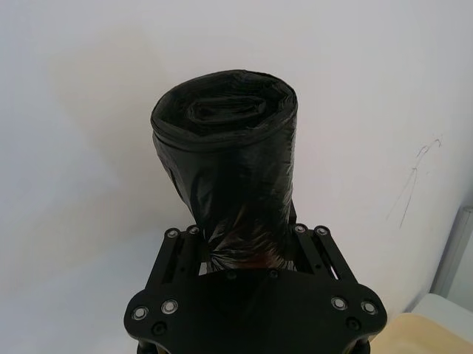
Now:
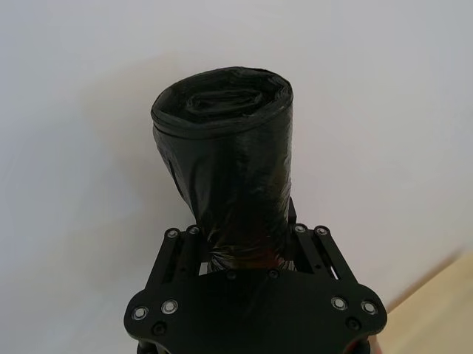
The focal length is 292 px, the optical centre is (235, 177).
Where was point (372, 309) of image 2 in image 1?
on the gripper
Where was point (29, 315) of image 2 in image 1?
out of view
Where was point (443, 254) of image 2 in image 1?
hidden
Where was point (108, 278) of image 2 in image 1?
out of view
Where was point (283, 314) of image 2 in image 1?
on the gripper
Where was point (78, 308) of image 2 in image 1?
out of view
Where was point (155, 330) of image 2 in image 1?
on the gripper
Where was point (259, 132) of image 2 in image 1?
on the gripper
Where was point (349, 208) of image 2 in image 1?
hidden
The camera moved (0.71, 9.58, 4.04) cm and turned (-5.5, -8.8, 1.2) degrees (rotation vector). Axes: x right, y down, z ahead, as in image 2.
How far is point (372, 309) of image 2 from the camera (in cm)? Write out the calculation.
In image 1: it moves with the camera, so can't triangulate
Depth ≈ 9.9 cm
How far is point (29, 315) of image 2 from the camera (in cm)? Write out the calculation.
In image 1: out of view, so can't triangulate
Depth ≈ 13.7 cm
